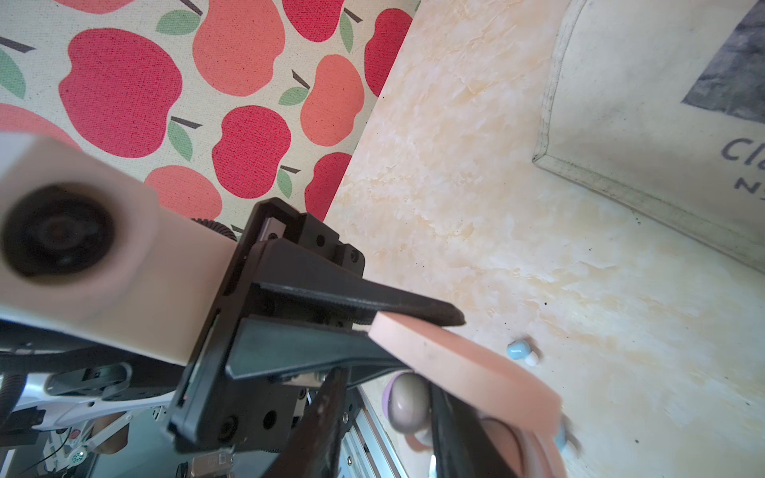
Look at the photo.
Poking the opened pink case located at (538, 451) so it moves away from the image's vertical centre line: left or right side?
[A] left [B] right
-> A
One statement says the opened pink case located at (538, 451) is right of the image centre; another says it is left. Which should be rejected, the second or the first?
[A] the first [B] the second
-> B
